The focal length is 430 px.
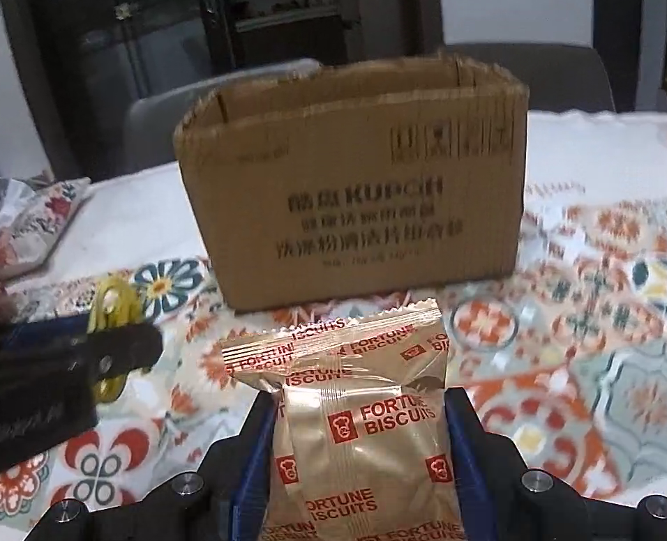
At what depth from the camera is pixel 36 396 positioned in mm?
78

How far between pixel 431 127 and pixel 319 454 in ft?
0.688

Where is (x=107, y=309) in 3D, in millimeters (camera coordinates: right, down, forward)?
(-94, 15, 161)

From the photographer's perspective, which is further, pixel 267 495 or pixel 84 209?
pixel 84 209

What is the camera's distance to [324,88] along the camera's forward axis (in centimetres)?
36.6

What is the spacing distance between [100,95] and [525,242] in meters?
1.678

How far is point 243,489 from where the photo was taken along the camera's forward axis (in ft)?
0.251

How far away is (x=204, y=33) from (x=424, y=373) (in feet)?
5.190

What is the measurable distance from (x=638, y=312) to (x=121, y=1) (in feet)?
5.625

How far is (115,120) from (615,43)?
9.824ft

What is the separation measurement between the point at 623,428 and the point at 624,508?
0.623 feet

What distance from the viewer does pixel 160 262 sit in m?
0.425

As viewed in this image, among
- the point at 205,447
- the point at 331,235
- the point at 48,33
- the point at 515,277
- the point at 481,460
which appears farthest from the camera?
the point at 48,33

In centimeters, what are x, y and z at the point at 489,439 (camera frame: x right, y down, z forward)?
(3.5, 3.9, 8.9)

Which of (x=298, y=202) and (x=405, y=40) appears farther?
(x=405, y=40)

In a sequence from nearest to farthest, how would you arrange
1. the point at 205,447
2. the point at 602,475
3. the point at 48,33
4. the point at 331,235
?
the point at 602,475 < the point at 205,447 < the point at 331,235 < the point at 48,33

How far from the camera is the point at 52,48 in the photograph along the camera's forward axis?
1269mm

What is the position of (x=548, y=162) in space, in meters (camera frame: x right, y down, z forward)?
(0.267, -0.138, 0.480)

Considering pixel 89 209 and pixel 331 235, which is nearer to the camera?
pixel 331 235

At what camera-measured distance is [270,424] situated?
0.103 m

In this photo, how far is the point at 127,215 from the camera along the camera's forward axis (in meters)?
0.538

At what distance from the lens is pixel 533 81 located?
0.657m

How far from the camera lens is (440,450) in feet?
0.320
